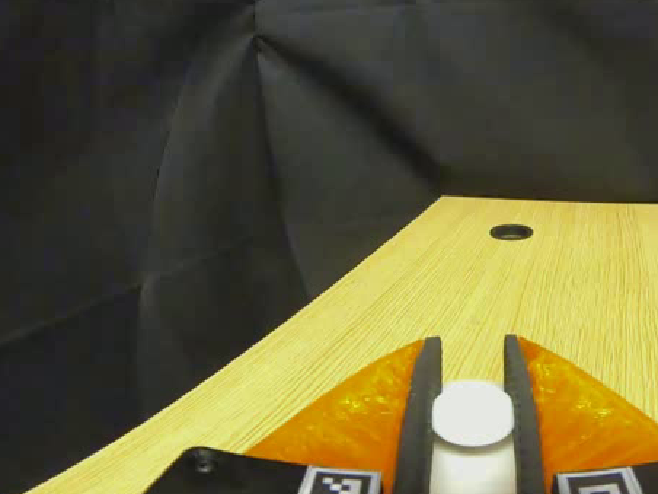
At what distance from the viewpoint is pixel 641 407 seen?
23.5cm

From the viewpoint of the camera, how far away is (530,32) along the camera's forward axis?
1.696 ft

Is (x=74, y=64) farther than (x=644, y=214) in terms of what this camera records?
No

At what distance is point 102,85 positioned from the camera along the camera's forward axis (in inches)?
18.02

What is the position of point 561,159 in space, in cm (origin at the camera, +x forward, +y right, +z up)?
(59.9, 33.3, 13.7)

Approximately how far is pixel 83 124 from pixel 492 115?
543mm

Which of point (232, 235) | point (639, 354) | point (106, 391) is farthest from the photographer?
point (232, 235)

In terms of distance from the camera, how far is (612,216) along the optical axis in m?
0.562

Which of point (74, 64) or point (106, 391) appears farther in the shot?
point (106, 391)

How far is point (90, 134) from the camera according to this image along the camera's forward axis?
18.25 inches

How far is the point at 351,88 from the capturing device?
2.190 ft

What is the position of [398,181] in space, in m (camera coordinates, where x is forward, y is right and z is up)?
(0.733, 0.110, 0.119)

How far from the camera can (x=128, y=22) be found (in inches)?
18.00

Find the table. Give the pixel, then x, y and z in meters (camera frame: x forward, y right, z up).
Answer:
(610,302), at (0.370, 0.250, -0.069)

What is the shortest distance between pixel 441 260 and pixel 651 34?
1.432ft

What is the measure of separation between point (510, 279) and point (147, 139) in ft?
1.482

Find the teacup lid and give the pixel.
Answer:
(472, 417)

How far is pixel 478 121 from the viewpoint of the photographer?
2.055 feet

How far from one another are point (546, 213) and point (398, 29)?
1.234ft
